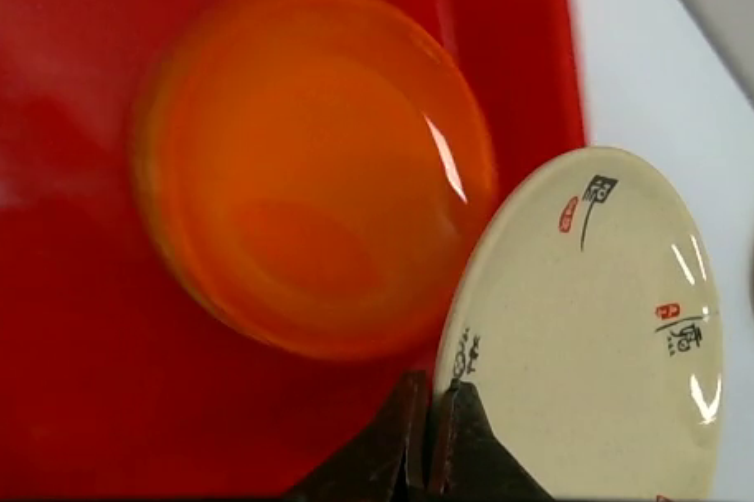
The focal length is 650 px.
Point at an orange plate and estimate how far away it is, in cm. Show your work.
Position in the image: (309, 165)
Edges: (235, 330), (385, 4)
Apparent size = sqrt((385 - 235)^2 + (330 - 4)^2) = 359 px
True size ≈ 15.1 cm
Distance from the camera = focal length * true size / apparent size = 650 * 15.1 / 359 = 27.3 cm
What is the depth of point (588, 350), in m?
0.18
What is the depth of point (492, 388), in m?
0.16
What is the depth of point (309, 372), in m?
0.32
